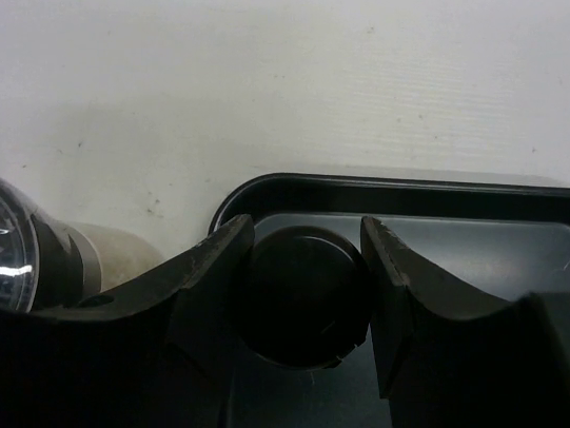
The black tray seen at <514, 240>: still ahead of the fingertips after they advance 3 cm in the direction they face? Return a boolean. true
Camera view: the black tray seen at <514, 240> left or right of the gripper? right
